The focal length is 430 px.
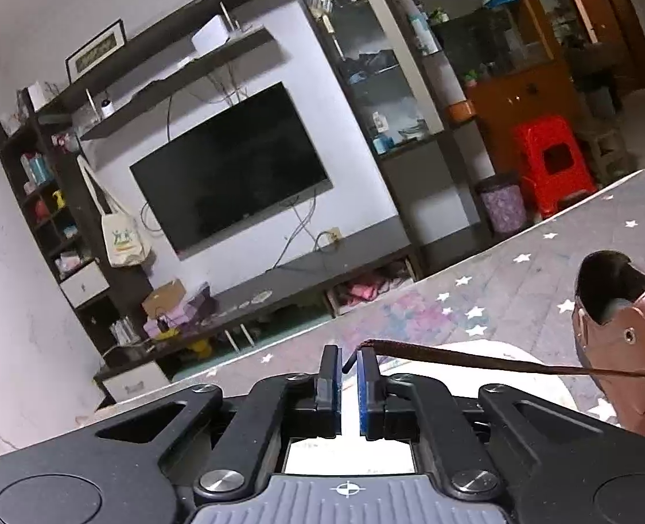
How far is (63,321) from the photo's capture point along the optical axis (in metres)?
2.17

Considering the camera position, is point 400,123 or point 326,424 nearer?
point 326,424

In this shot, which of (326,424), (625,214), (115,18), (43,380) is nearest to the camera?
(326,424)

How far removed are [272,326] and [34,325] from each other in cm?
134.6

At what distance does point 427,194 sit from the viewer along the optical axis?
2.31 metres

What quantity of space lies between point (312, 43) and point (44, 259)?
2.00m

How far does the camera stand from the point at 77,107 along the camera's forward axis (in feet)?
7.10

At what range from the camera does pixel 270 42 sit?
2.12 meters

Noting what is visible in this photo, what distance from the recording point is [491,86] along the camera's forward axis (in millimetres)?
2103

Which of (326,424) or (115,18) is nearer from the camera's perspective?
(326,424)

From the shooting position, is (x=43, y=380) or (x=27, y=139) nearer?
(x=43, y=380)

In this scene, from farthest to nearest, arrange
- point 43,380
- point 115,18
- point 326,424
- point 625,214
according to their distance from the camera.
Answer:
point 115,18
point 43,380
point 625,214
point 326,424

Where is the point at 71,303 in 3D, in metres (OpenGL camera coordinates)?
(-1.526, -0.253, -2.264)

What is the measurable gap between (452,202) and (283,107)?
1.08m

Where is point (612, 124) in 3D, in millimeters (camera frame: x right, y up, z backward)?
(1641, 785, -1930)

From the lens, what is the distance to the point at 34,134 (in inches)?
81.48

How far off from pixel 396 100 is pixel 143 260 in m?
1.71

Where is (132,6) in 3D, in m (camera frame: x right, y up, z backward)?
(-1.158, 1.502, -2.027)

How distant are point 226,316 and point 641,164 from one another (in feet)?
8.48

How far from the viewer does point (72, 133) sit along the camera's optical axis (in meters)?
2.18

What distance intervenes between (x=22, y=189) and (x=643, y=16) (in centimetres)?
583.2

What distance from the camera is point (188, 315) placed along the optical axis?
2308 mm

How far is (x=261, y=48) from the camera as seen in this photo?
2.13m
